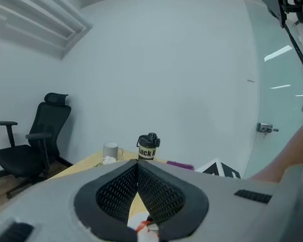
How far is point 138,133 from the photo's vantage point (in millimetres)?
1094

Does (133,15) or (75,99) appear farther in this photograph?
(75,99)

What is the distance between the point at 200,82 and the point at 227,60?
0.35m

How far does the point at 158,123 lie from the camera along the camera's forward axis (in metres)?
1.05

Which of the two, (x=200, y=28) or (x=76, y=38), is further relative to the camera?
(x=76, y=38)

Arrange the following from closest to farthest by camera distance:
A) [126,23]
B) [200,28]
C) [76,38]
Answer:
[200,28]
[126,23]
[76,38]

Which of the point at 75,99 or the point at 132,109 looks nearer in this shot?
the point at 132,109

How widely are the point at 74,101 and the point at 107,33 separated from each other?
0.95m

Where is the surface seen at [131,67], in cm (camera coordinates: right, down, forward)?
(-19.6, -54.7, 101.8)

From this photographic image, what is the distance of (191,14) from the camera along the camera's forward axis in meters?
0.83

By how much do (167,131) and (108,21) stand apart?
4.931ft

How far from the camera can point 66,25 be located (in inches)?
35.36

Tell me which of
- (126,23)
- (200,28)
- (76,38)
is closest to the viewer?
(200,28)

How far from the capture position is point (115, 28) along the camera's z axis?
985 millimetres

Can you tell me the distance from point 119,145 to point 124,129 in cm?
19.2

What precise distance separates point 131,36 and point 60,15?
0.95 m

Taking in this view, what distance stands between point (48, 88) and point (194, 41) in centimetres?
189.6

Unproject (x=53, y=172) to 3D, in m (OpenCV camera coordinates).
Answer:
(-1.368, 0.800, 1.193)

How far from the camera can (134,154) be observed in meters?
0.74

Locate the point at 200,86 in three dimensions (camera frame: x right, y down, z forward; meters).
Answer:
(0.444, -0.299, 0.938)

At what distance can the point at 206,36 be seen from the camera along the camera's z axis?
33.53 inches

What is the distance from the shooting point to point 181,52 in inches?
36.25

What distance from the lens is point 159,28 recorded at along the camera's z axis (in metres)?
0.91
